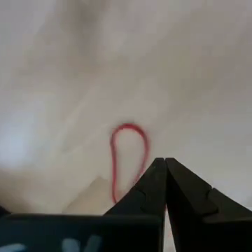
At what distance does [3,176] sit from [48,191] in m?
0.041

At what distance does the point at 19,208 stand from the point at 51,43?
0.157 meters

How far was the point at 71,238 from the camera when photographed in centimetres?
3.6

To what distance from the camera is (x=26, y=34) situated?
0.143 meters

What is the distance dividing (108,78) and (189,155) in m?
0.076

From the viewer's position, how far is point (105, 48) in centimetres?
13.7

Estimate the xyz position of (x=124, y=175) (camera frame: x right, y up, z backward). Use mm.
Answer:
(-1, -38, -174)

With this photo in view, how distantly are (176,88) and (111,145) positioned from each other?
6.2 centimetres

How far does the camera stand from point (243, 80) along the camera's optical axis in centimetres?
12.8

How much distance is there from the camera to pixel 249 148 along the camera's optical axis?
145 mm

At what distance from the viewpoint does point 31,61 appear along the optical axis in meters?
0.150

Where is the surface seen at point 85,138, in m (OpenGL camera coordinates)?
(-0.030, -0.009, -0.167)

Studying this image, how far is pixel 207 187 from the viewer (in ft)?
0.236

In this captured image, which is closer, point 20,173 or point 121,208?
point 121,208

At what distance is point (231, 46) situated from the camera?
12.2cm

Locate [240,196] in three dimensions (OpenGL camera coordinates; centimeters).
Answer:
(8.5, -5.3, -16.2)

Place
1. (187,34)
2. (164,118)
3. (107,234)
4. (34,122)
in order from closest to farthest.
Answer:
1. (107,234)
2. (187,34)
3. (164,118)
4. (34,122)

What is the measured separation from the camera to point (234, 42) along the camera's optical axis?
121mm

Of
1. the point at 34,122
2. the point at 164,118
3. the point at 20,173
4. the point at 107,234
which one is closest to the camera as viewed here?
the point at 107,234

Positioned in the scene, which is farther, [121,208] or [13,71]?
[13,71]

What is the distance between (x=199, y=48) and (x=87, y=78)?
0.070 meters

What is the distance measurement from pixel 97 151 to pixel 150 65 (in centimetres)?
7.4
